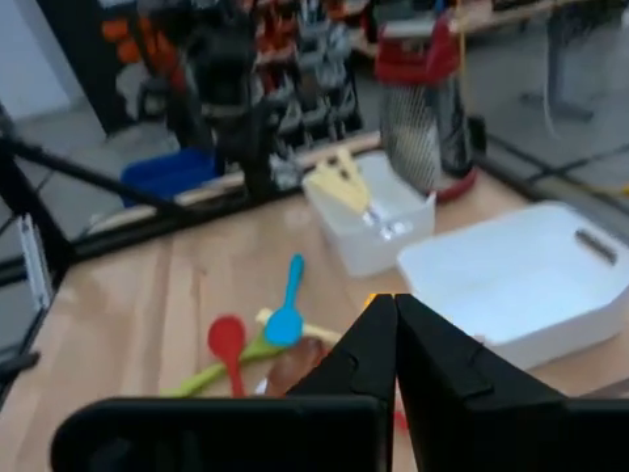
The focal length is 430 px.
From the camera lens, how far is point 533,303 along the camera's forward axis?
17.39 inches

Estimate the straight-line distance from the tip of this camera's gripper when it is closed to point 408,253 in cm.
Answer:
33.8

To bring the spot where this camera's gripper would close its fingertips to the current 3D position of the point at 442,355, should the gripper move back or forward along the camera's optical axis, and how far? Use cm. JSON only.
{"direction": "back", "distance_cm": 3.8}

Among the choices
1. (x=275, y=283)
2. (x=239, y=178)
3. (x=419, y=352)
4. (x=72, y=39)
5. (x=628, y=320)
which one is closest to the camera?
(x=419, y=352)

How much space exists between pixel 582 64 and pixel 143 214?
3995 millimetres

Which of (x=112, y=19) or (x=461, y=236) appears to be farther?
(x=112, y=19)

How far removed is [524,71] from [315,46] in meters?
2.666

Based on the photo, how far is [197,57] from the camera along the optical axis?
1.748 feet

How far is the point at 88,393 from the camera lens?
50.2 cm

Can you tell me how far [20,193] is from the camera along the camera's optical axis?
0.699 metres

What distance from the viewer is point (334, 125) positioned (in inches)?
100.79

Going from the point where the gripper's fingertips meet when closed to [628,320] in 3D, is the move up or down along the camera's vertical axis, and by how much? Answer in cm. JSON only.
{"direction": "down", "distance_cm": 6.4}

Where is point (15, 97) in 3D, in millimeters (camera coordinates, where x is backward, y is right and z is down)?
(-4602, -3043, -1411)

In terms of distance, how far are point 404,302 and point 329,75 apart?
2.502 meters

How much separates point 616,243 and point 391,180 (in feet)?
1.078

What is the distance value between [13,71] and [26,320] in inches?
193.12

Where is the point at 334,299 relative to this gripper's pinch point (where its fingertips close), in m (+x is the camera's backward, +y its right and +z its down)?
(-0.427, 0.007, 0.060)

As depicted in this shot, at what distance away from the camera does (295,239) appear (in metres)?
0.681

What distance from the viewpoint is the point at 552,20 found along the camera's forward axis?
2945 millimetres

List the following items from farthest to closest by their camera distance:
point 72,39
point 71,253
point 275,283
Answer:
point 72,39 > point 71,253 > point 275,283

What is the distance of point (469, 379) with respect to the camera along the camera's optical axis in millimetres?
61

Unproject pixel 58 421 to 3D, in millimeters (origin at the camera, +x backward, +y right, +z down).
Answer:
(-479, -276, 201)

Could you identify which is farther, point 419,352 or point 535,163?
point 535,163

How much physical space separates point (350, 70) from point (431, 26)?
198.5cm

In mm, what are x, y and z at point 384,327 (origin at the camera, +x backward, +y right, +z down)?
(-82, 14, 18)

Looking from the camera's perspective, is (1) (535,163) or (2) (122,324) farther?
(1) (535,163)

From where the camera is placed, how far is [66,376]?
53.6 cm
